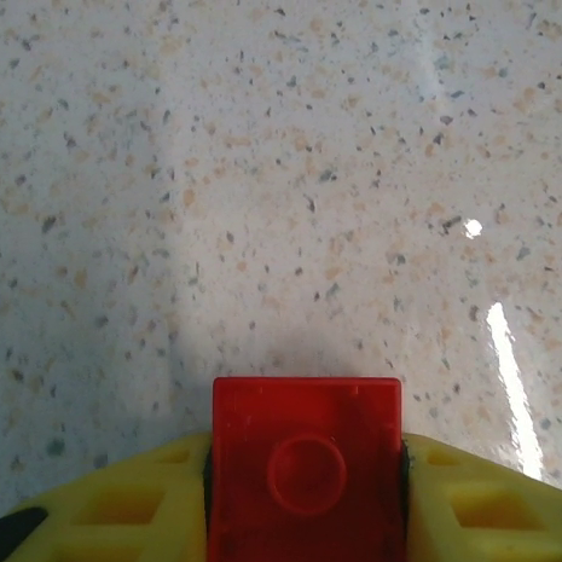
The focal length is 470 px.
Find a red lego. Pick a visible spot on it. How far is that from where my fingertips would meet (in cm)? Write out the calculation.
Where the fingertips would meet: at (307, 462), depth ≈ 9.3 cm
Red lego: at (308, 422), depth ≈ 7.8 cm
Forward = object depth - fingertip depth = 7.8 - 9.3 = -1.5 cm
Right of the fingertips ≈ 0.0 cm
Down from the fingertips ≈ -1.2 cm
Distance = √(forward² + right² + down²) = √((-1.5)² + 0.0² + (-1.2)²) = 1.9 cm
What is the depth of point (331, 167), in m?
0.11
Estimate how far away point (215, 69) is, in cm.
11.7
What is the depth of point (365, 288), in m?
0.11
